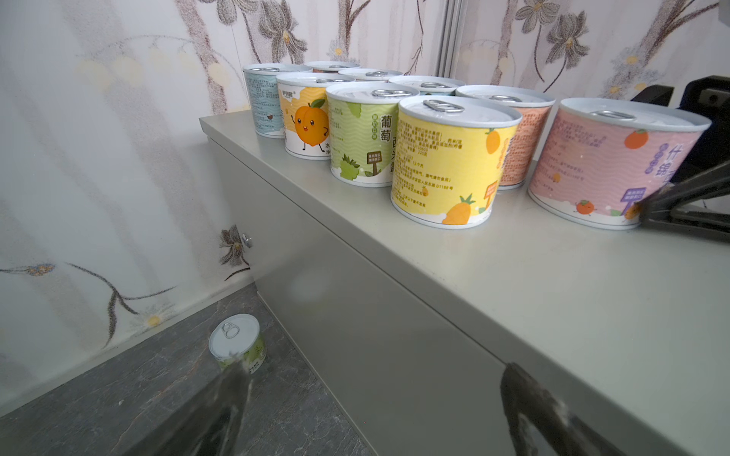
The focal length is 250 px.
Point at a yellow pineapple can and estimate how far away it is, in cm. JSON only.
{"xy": [454, 133], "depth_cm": 13.4}
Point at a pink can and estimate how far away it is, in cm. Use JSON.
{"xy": [617, 148], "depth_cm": 14.6}
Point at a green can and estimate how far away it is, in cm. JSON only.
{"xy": [363, 103], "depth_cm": 17.4}
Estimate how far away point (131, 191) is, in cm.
41.4
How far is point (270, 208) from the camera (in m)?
0.278
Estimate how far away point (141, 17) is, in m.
0.351
